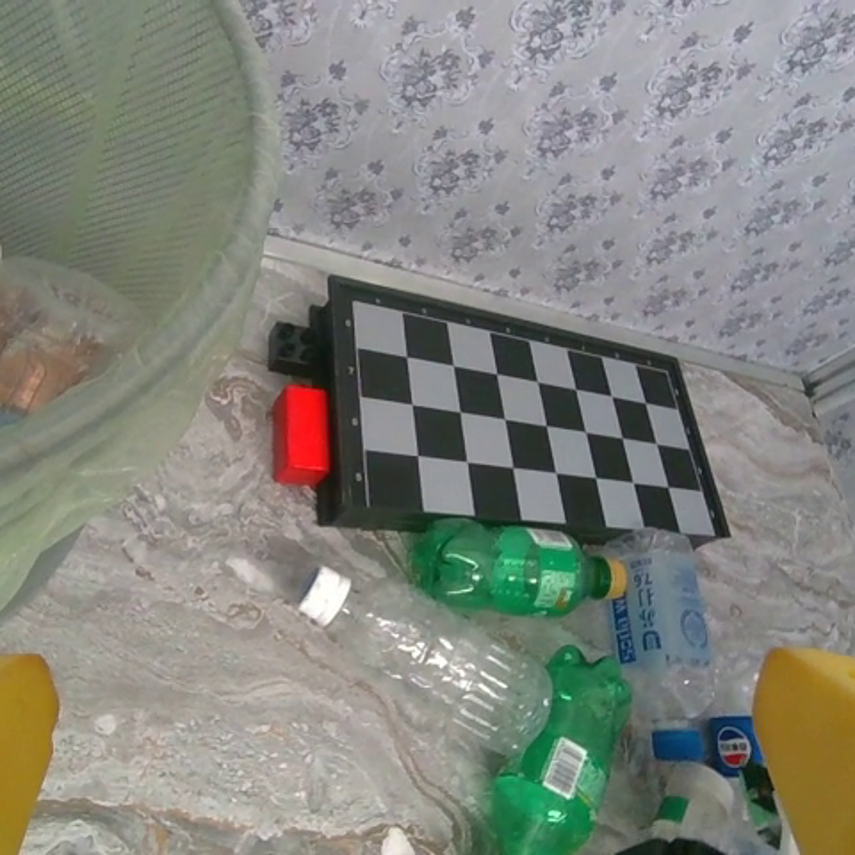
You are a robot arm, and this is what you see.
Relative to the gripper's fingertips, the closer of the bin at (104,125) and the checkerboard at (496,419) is the bin.
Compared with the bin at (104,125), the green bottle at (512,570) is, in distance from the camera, farther.
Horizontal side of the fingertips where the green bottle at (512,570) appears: right
